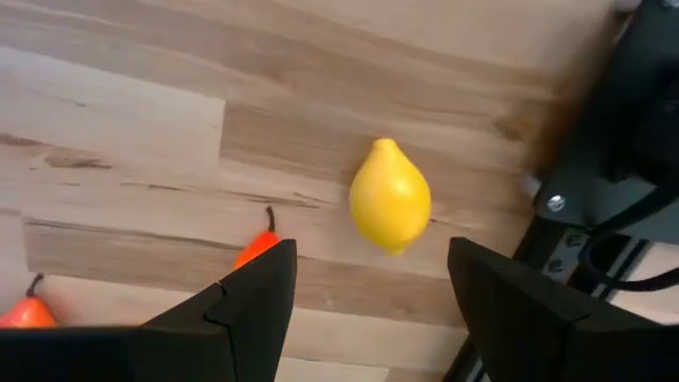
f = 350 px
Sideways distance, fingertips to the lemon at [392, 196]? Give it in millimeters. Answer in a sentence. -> Taken left-right from the claw, the lemon at [392, 196] is located 12 mm to the right.
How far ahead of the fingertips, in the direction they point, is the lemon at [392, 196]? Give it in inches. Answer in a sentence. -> Along the tool axis, the lemon at [392, 196] sits beyond the tool tip by 2.5 in.
